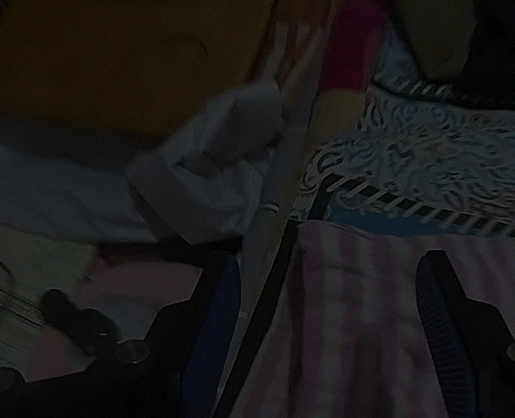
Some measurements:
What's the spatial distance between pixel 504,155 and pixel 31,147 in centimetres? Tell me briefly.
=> Best guess: 45.7cm.
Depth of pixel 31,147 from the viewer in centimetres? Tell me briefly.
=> It's roughly 47.2cm from the lens.
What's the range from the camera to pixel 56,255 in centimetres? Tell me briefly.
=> Around 42.5cm.
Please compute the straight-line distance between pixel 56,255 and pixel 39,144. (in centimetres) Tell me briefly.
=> Just about 12.9cm.
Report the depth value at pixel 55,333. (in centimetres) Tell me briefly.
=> 35.6cm, roughly.
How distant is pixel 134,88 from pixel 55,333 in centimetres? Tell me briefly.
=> About 22.2cm, straight-line.
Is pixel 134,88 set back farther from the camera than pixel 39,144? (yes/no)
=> no
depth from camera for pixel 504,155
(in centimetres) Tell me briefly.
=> Its depth is about 24.8cm.
